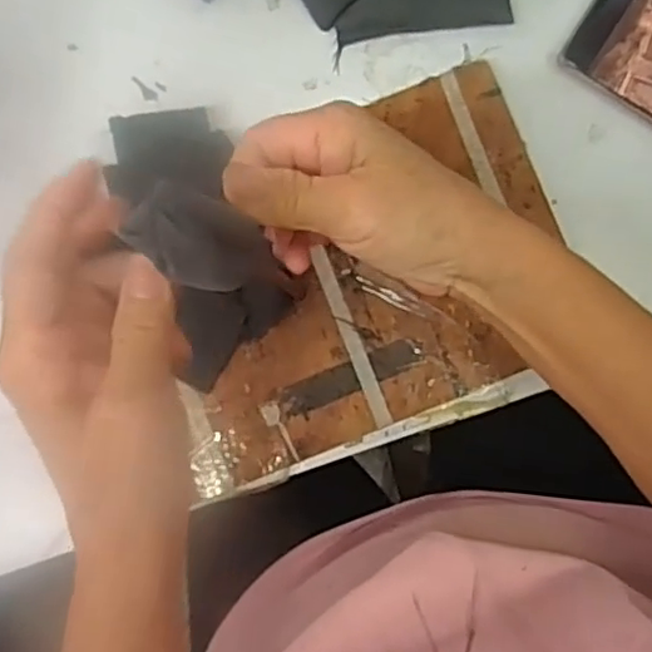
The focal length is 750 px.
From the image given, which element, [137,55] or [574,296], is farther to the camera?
[137,55]

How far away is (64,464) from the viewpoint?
0.842ft

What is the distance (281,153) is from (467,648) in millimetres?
211

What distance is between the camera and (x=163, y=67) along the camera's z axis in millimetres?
466

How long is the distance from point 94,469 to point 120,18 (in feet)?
1.05

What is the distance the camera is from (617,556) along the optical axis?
40.4cm

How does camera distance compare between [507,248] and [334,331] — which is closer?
[507,248]

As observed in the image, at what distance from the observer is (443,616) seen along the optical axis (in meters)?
0.33

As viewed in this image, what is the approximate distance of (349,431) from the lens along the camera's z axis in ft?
1.40

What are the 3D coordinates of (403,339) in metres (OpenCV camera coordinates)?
(0.045, 0.007, 0.429)

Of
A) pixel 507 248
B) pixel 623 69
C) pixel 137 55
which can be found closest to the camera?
pixel 507 248

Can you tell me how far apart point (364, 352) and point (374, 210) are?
0.545ft

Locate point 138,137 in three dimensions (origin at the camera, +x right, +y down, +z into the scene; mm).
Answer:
(-107, -109, 437)

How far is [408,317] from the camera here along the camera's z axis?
1.409 feet

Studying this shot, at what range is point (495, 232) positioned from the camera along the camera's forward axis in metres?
0.28

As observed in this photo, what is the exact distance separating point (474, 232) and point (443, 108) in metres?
0.18

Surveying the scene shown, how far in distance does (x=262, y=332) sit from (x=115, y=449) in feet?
0.60

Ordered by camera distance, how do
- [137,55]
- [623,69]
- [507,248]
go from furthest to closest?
1. [137,55]
2. [623,69]
3. [507,248]

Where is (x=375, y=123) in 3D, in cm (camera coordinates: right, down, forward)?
(1.9, -7.7, 28.3)

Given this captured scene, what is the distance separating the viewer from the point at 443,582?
34.7 centimetres

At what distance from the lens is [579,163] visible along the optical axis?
0.44 metres

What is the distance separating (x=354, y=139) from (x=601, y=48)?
0.23m
